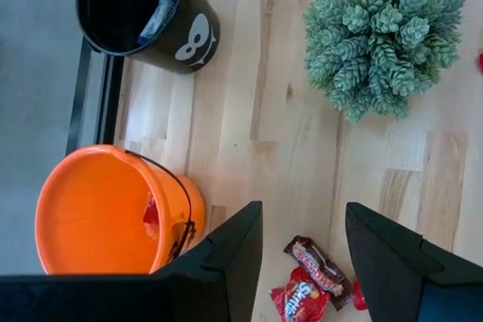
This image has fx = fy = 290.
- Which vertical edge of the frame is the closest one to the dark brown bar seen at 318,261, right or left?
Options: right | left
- right
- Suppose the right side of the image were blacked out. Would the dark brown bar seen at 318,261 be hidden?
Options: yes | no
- yes
